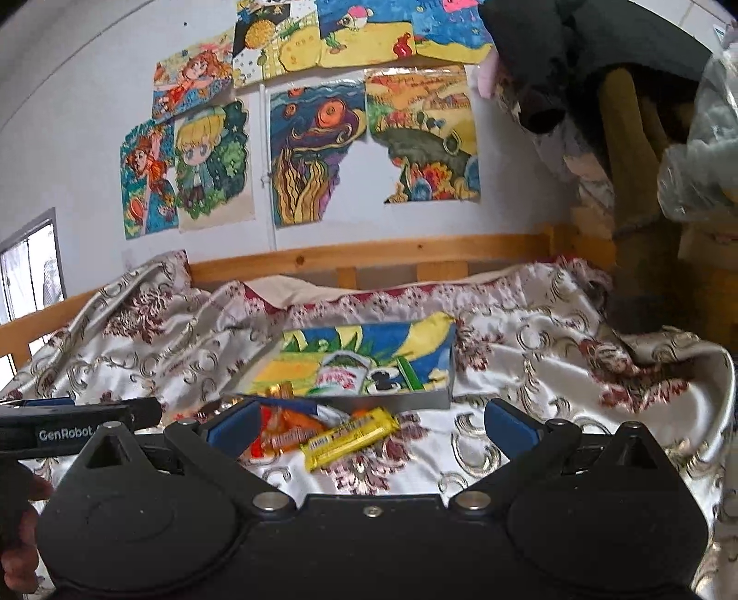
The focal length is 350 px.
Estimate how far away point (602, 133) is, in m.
0.38
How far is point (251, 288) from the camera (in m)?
0.77
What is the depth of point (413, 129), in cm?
75.6
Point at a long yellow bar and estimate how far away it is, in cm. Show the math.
Position in the image: (351, 436)
Opposite edges: (303, 460), (393, 416)
Size in pixels = √((393 - 303)² + (460 - 416)²) = 100 px
True size ≈ 11.0 cm
Depth = focal length · true size / size in pixels = 350 · 11.0 / 100 = 38.5 cm
